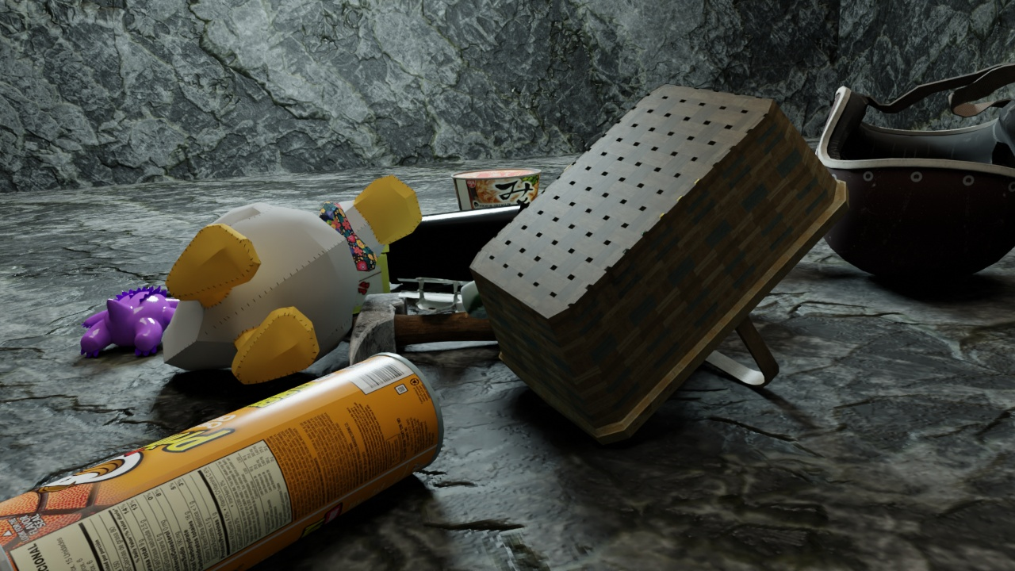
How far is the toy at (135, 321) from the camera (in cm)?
72.1
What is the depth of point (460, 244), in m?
0.833
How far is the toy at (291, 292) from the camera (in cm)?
62.8
